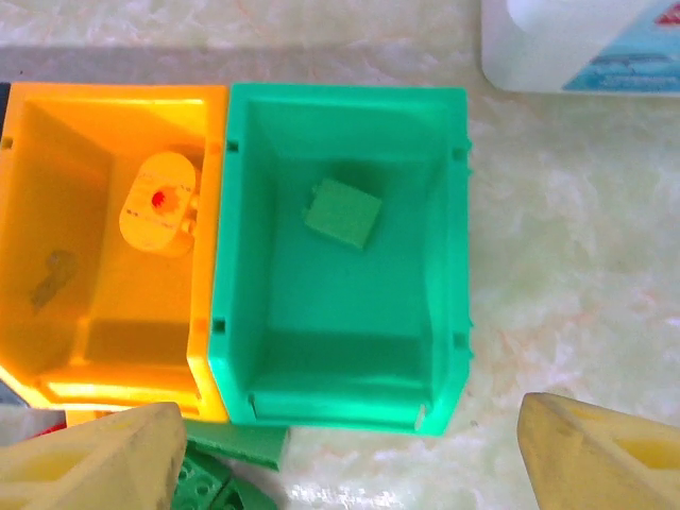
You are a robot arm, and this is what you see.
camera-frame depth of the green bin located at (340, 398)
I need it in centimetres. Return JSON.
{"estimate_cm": 22.6}
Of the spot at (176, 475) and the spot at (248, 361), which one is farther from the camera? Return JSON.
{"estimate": "spot at (248, 361)"}
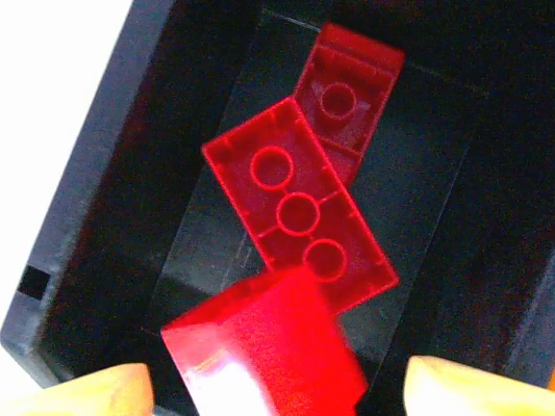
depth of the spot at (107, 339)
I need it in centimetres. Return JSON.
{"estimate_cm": 14.0}
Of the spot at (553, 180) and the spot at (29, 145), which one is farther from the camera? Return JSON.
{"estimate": "spot at (29, 145)"}
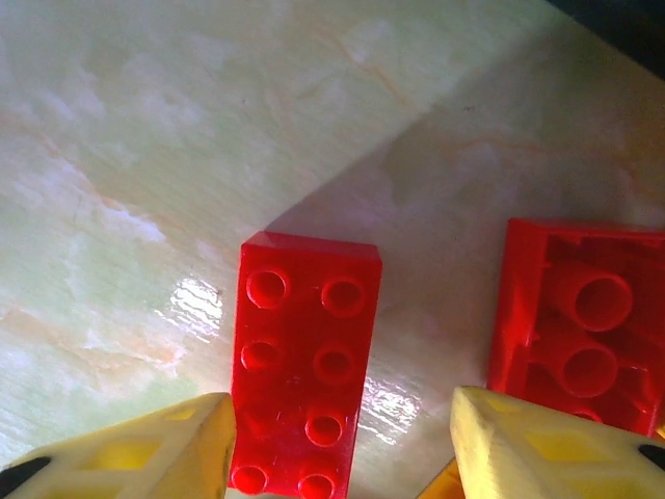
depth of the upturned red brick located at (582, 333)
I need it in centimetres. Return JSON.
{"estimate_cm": 8.9}
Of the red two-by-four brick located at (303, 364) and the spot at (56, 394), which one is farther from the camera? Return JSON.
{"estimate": "spot at (56, 394)"}
